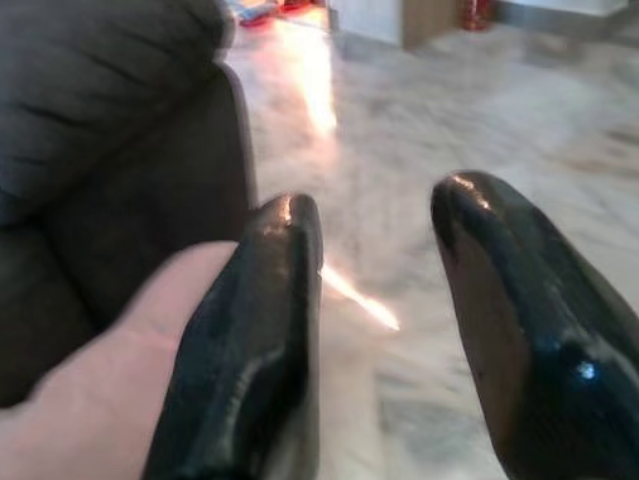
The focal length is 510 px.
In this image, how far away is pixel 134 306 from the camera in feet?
1.593

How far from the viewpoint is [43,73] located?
371 millimetres

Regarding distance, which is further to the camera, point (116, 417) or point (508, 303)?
point (116, 417)

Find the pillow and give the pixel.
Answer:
(61, 433)

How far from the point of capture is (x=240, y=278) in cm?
6.7

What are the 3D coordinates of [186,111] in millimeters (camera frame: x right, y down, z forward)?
(-120, -115, 453)

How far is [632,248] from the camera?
90.1 cm

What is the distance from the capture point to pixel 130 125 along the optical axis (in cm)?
40.9

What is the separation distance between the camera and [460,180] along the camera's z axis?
8.8 cm

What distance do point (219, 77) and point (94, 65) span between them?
119 millimetres

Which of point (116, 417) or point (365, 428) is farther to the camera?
point (365, 428)

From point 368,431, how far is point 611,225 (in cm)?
61.1

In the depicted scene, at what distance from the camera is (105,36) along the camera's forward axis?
1.254 ft

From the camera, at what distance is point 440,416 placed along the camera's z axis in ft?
2.348

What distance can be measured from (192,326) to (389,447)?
2.240ft

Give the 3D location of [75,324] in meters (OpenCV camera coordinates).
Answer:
(-0.225, 0.077, 0.473)

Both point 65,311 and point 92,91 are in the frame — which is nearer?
point 92,91

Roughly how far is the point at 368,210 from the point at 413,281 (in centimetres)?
21.9
